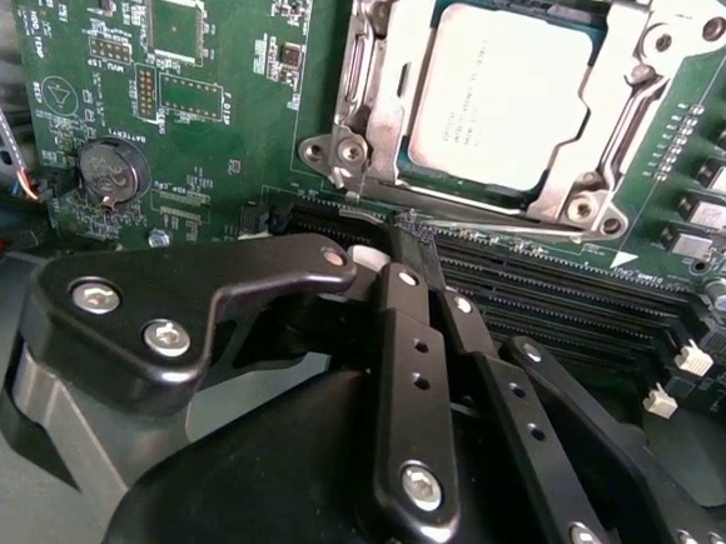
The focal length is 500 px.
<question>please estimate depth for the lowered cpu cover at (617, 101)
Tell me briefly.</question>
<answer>It's roughly 12.8 cm from the lens.</answer>
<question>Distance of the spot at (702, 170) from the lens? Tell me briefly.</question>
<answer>Estimated at 13.8 cm.</answer>
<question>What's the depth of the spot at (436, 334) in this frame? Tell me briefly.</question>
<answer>Its depth is about 10.1 cm.</answer>
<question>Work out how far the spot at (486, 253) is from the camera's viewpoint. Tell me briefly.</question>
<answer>About 16.1 cm.</answer>
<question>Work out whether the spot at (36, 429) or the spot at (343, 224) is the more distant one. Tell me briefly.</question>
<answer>Farther: the spot at (343, 224)</answer>
